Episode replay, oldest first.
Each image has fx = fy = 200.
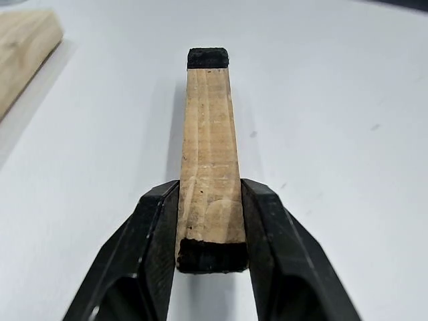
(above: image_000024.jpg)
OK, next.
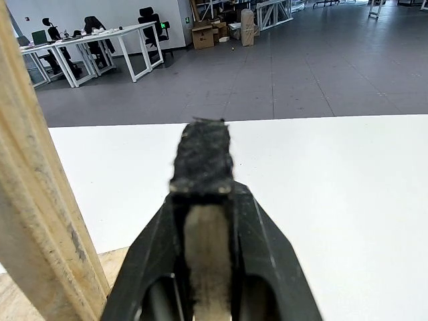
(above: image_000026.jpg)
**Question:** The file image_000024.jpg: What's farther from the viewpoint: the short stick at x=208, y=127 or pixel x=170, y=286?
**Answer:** the short stick at x=208, y=127

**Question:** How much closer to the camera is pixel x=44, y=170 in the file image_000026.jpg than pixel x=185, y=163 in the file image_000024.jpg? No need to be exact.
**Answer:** 29 millimetres

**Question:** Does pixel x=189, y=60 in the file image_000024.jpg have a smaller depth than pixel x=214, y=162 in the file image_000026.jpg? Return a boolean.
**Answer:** false

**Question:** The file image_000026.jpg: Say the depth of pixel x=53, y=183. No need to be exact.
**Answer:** 83 millimetres

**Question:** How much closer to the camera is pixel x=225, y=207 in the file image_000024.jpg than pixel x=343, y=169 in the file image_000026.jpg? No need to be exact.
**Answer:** 152 millimetres

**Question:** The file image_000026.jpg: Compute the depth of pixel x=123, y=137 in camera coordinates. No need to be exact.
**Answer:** 387 millimetres

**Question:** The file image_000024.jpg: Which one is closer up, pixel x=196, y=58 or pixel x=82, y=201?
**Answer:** pixel x=82, y=201

